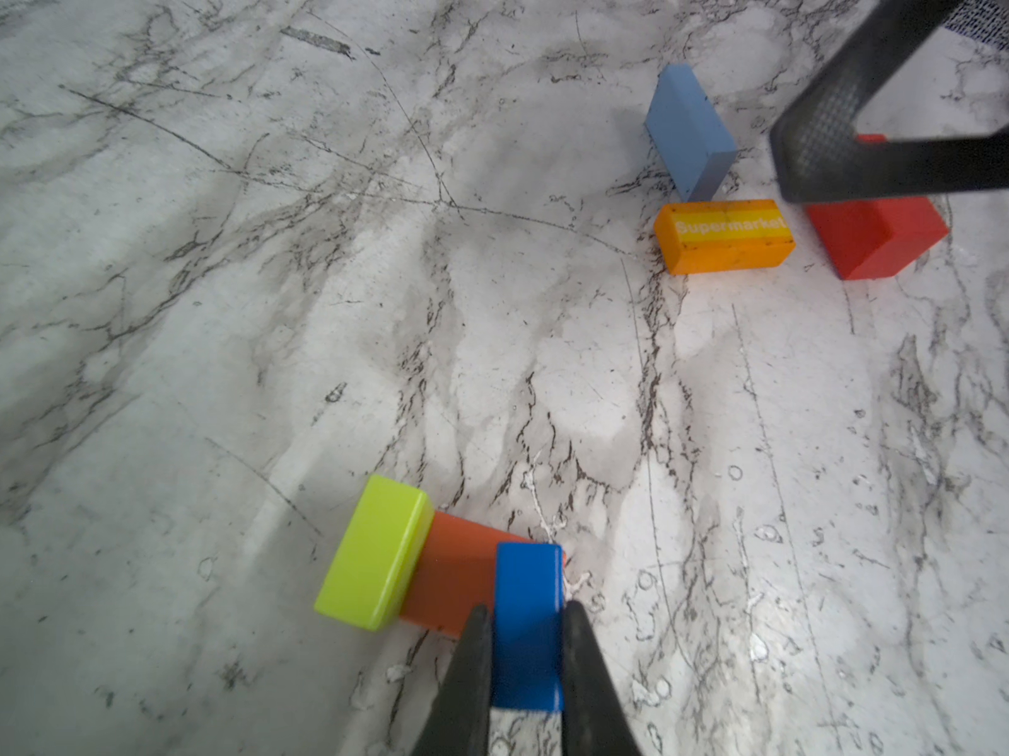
If a text caption were centered exactly between the pale blue block located at 690,131 and the red-orange bar, on which side of the caption would the red-orange bar be: left or right? Answer: left
A list sorted from nearest to farthest from the camera puts the pale blue block located at 690,131 before the lime block located at 374,553. Is that order correct or wrong? Answer: wrong
When the red-orange bar and the red block located at 876,235 are slid together sideways, which edge of the red block located at 876,235 makes contact, left or right? Answer: left
Is the horizontal gap from the red block located at 876,235 to the left edge bigger than half the image width? Answer: yes
If you crop this photo from the bottom edge upward, is the red-orange bar the last of the two to be cut away, compared with the orange block located at 725,235? Answer: no
